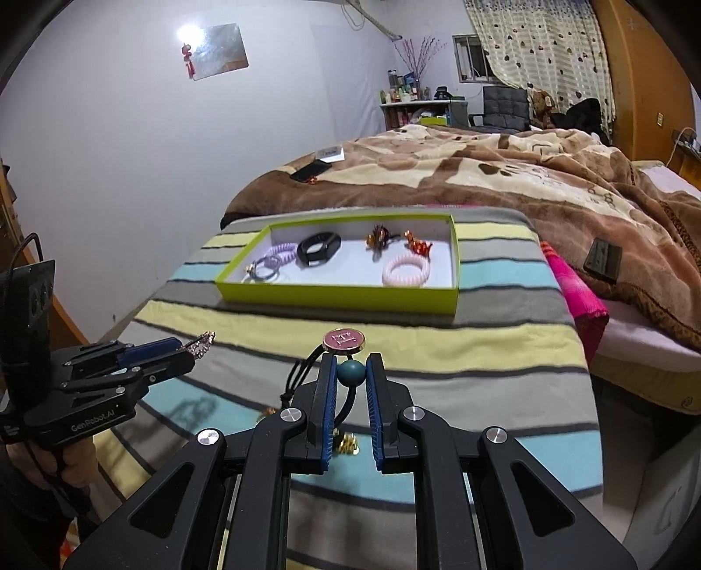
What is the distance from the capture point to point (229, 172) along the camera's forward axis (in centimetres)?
144.1

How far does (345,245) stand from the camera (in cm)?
36.9

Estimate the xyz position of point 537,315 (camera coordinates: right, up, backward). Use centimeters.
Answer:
(17.5, -2.0, -20.6)

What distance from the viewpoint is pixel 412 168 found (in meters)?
0.806

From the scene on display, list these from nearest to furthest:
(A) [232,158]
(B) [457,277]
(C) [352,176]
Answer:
(B) [457,277], (C) [352,176], (A) [232,158]

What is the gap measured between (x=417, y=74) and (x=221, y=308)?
9.673 feet

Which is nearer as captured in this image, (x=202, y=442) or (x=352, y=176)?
(x=202, y=442)

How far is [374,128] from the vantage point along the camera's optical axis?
86.65 inches

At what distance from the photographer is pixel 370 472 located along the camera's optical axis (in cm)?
14.6

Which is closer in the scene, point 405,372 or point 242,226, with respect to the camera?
point 405,372

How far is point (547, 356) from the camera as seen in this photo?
0.173 metres

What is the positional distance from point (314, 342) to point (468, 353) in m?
0.136

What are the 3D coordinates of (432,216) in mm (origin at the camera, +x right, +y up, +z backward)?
(109, 102, -331)

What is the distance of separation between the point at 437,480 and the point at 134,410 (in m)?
0.173

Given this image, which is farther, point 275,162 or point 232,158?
point 275,162

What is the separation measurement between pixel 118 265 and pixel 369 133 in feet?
7.434

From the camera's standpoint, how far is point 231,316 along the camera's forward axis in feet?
0.977

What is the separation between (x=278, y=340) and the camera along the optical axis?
25.4 centimetres

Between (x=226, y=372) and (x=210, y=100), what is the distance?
1.680m

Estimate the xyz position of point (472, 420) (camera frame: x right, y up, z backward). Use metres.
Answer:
(0.086, -0.087, -0.158)

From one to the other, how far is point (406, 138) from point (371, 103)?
4.286 ft

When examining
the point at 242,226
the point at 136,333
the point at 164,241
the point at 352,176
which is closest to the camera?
the point at 136,333

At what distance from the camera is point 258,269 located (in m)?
0.366
